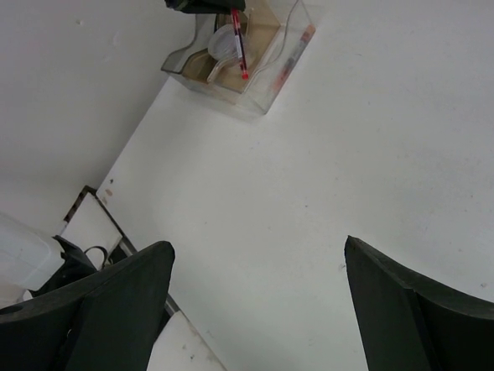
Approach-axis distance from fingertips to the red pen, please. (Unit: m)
0.411 m

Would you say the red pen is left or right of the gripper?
left

